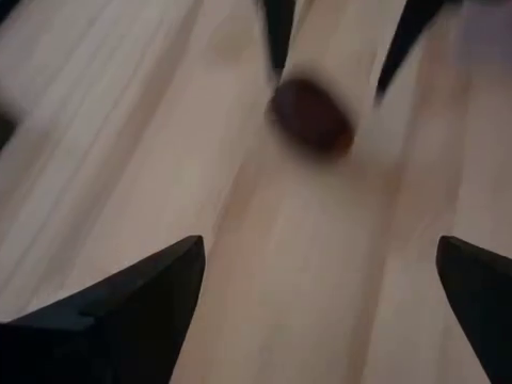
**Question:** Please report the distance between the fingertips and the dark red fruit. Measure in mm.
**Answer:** roughly 194 millimeters

